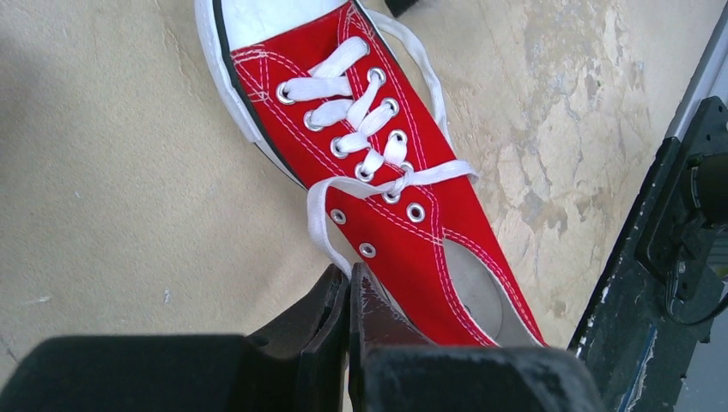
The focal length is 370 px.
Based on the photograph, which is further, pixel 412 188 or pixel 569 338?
pixel 569 338

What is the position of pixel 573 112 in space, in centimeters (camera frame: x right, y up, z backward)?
(16.4, 7.8, -29.3)

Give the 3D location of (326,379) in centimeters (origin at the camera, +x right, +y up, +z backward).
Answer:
(-0.8, -3.2, -6.9)

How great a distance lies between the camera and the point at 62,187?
0.526 ft

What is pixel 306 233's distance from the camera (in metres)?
0.20

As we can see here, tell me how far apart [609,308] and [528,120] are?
0.16 meters

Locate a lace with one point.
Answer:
(319, 225)

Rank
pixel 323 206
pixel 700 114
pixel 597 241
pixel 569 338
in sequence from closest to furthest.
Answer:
pixel 323 206
pixel 569 338
pixel 597 241
pixel 700 114

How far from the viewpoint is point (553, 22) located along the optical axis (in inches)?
11.54

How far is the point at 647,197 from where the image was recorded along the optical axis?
317mm

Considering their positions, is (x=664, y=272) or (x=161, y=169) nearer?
(x=161, y=169)

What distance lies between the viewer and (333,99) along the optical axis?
17.0cm

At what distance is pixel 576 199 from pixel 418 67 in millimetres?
161

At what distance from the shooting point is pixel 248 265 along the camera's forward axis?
0.19 metres

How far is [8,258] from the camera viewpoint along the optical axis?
15.1 centimetres

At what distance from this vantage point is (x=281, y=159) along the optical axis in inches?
6.78

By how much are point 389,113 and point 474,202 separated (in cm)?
6.2

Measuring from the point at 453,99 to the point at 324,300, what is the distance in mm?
191

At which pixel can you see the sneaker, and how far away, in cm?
[429,249], 16.9 cm
